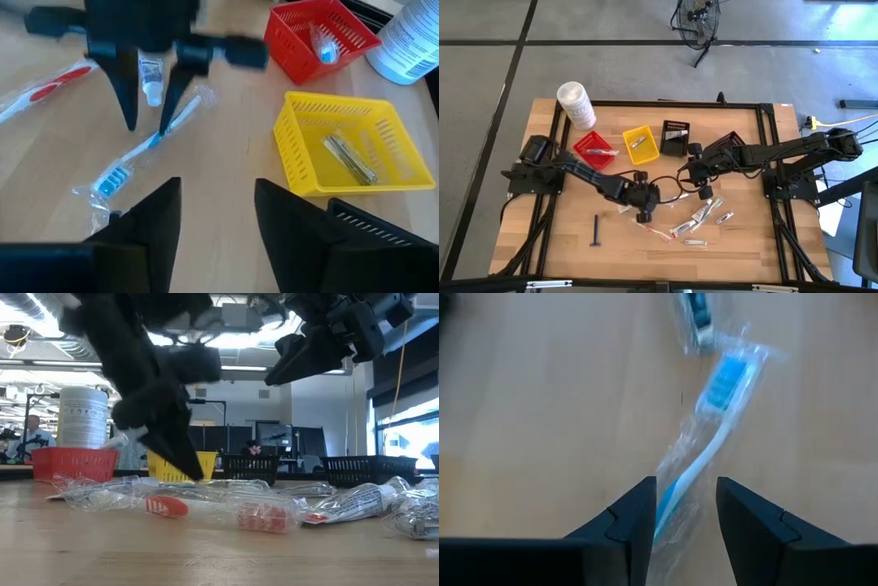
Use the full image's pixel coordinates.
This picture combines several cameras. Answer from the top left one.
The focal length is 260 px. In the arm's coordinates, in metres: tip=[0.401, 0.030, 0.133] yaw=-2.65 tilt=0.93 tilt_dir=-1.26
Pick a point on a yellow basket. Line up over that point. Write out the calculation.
Yellow basket: at (392, 176)
Where the gripper would land: (168, 251)
Gap right in the image ≈ 0.262 m
Gap up in the image ≈ 0.091 m
Image right, in the arm's axes = (cos(yaw), sin(yaw)) = (cos(-2.65), sin(-2.65)) = (-0.882, -0.472)
Image up, in the arm's axes = (-sin(yaw), cos(yaw)) = (0.472, -0.882)
Move = gap right * image right + gap up * image up = 0.262 * (-0.882, -0.472) + 0.091 * (0.472, -0.882) = (-0.188, -0.204) m
Goal = tip + move = (0.401, 0.030) + (-0.188, -0.204) = (0.213, -0.174) m
Distance to move = sqrt((-0.188)^2 + (-0.204)^2) = 0.277 m
Lined up before the move (within 0.02 m)? 0.277 >= 0.02, so no
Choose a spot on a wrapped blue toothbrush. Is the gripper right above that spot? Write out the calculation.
Wrapped blue toothbrush: at (137, 154)
Where the gripper would land: (168, 251)
Gap right in the image ≈ -0.037 m
Gap up in the image ≈ 0.089 m
Image right, in the arm's axes = (cos(yaw), sin(yaw)) = (cos(-2.65), sin(-2.65)) = (-0.882, -0.472)
Image up, in the arm's axes = (-sin(yaw), cos(yaw)) = (0.472, -0.882)
Move = gap right * image right + gap up * image up = -0.037 * (-0.882, -0.472) + 0.089 * (0.472, -0.882) = (0.075, -0.061) m
Goal = tip + move = (0.401, 0.030) + (0.075, -0.061) = (0.476, -0.031) m
Distance to move = sqrt(0.075^2 + (-0.061)^2) = 0.097 m
Lined up (within 0.02 m)? 0.097 >= 0.02, so no
